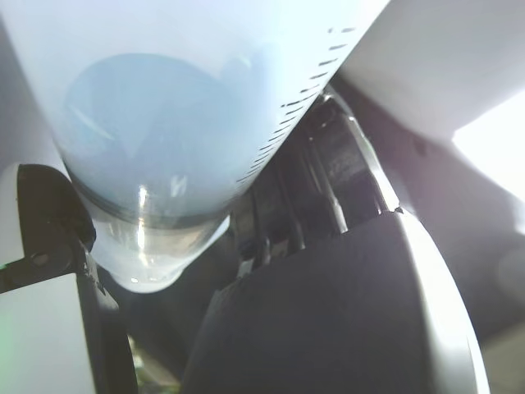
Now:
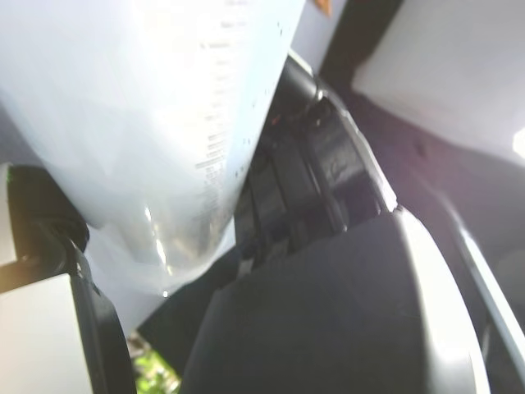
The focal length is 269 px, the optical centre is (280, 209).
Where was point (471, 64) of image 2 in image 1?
[440, 60]
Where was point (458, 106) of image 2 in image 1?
[420, 96]
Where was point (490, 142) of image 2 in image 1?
[437, 134]
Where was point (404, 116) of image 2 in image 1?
[372, 96]
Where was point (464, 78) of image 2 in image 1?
[431, 72]
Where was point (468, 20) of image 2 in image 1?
[448, 19]
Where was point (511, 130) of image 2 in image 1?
[456, 127]
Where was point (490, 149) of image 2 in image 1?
[436, 140]
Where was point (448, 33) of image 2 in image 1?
[429, 26]
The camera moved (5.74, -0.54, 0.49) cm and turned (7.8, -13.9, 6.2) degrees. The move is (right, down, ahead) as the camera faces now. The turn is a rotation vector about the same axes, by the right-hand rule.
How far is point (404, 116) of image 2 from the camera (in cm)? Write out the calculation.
Match in image 1: (372, 96)
Lens distortion: small
Without the rotation = (372, 96) rotated by (-7.8, 13.9, -6.2) degrees = (433, 114)
Shift in x = 433 - 404 = 29 px
Pixels from centre = 433 - 280 = 153 px
Depth = (focal length * move right - pixels from centre * move ahead) / shift = (269 * 5.74 - 153 * 0.49) / 29 = (1544.06 - 74.97) / 29 = 1469.09 / 29 = 50.7 cm
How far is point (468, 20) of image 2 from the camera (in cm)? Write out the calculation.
Match in image 1: (448, 19)
Lens distortion: small
Without the rotation = (448, 19) rotated by (-7.8, 13.9, -6.2) degrees = (509, 19)
Shift in x = 509 - 468 = 41 px
Pixels from centre = 509 - 280 = 229 px
Depth = (focal length * move right - pixels from centre * move ahead) / shift = (269 * 5.74 - 229 * 0.49) / 41 = (1544.06 - 112.21) / 41 = 1431.85 / 41 = 34.9 cm
